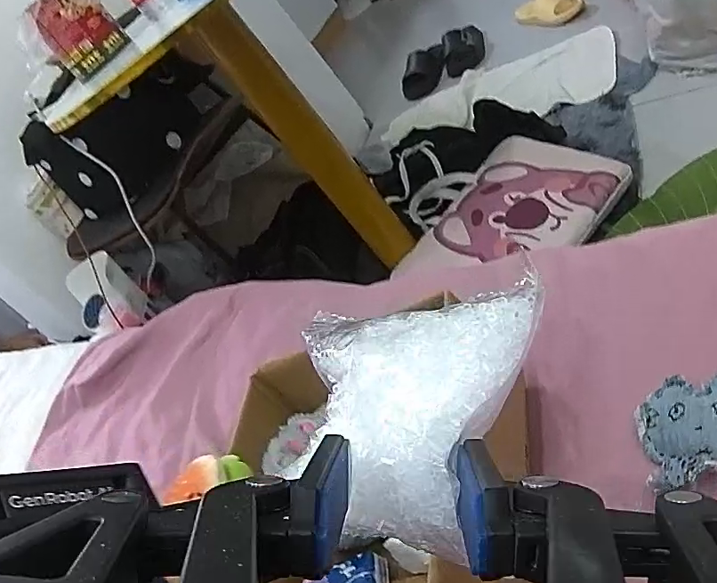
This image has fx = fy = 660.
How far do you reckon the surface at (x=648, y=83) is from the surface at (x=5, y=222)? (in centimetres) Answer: roughly 143.0 cm
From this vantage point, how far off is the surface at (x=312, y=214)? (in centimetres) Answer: Estimated at 131.5 cm.
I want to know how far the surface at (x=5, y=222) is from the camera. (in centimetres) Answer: Its depth is about 136.9 cm.
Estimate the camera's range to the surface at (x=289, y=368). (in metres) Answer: It's roughly 0.398 m from the lens.
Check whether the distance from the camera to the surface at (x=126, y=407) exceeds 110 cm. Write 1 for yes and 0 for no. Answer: 0
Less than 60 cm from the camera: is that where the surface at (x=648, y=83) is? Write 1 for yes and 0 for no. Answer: 0
